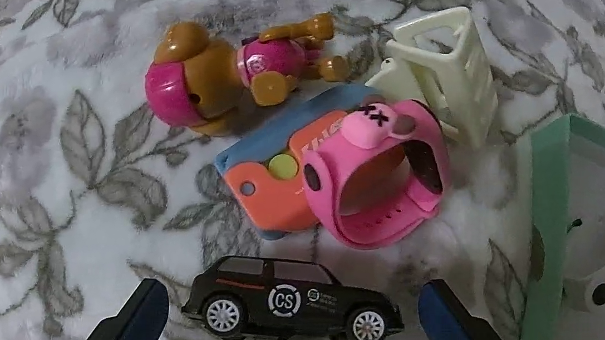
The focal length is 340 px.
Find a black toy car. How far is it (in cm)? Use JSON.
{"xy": [241, 295], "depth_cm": 9.7}
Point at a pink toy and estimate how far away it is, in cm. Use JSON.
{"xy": [371, 130], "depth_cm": 8.7}
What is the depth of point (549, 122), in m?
0.151
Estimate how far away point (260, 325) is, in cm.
9.7
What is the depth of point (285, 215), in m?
0.114
